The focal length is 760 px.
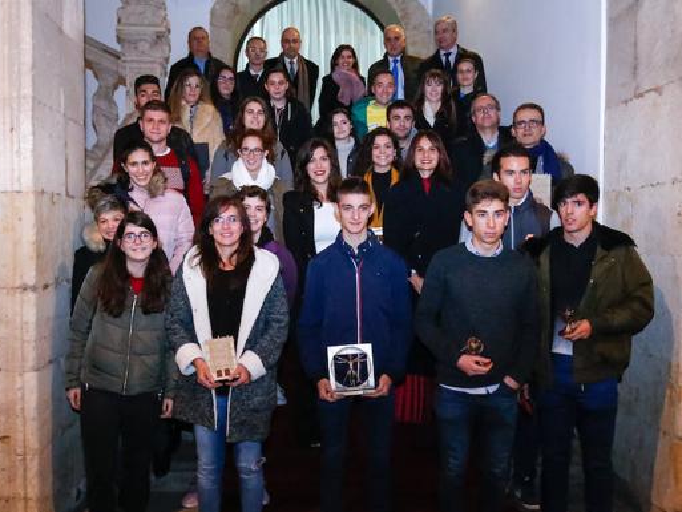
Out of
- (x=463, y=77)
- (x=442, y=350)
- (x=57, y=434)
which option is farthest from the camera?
(x=463, y=77)

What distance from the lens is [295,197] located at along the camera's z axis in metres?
4.09

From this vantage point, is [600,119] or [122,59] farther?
[122,59]

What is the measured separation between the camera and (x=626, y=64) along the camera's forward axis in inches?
155

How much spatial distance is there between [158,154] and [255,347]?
1.66 metres

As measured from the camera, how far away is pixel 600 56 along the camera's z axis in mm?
4322

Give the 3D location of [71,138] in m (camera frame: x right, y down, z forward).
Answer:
(-1.37, -0.59, 3.90)

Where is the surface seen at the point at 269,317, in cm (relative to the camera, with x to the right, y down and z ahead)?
(-30, 26, 322)

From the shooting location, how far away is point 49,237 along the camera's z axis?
356 centimetres

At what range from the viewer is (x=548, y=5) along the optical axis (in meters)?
5.54

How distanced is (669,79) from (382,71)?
8.01 ft

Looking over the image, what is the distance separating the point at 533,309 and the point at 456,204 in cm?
110

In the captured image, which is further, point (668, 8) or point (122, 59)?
point (122, 59)

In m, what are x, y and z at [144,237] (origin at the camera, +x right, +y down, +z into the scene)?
(-0.85, -0.08, 3.30)

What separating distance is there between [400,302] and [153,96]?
2.47m

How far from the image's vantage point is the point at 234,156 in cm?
463

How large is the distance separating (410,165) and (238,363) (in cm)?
157

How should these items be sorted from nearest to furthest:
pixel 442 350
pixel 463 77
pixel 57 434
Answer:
pixel 442 350
pixel 57 434
pixel 463 77

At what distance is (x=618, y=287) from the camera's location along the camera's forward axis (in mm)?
3180

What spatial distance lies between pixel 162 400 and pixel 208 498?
49 cm

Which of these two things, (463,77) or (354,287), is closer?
(354,287)

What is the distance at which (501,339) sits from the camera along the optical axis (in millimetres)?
3084

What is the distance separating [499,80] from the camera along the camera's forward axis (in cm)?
690
